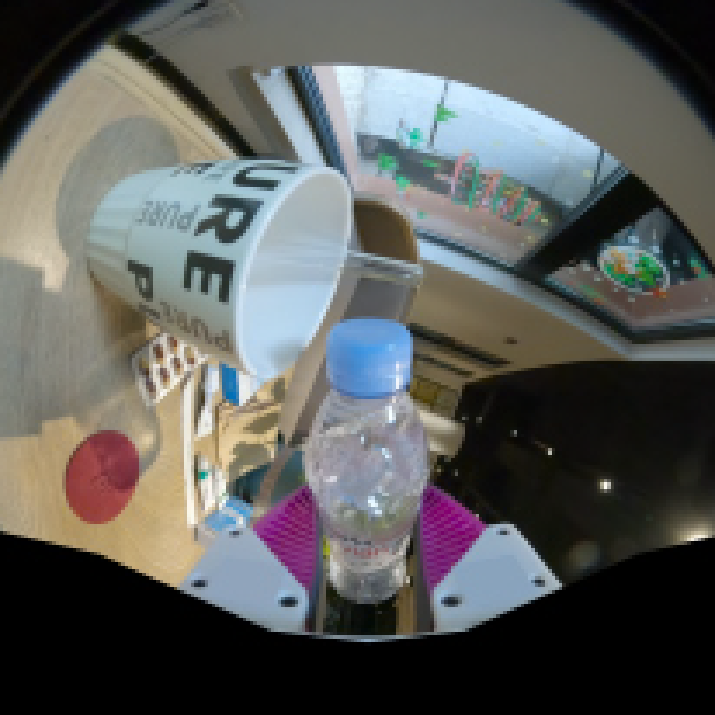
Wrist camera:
The direct distance between the dark countertop at (605, 449) and the white mug at (230, 258) works out to 268 centimetres.
A string stretched from the spot at (234, 213) to the spot at (244, 279) would measure 2 centimetres.
The distance of the spot at (119, 324) from the spot at (609, 300) is about 186 centimetres.
The spot at (216, 289) and the spot at (463, 529) sit about 12 centimetres from each other.
The camera is separated from the dark countertop at (605, 449) by 170 centimetres.
Of the spot at (216, 289) and the spot at (609, 300), the one farther from the camera is the spot at (609, 300).
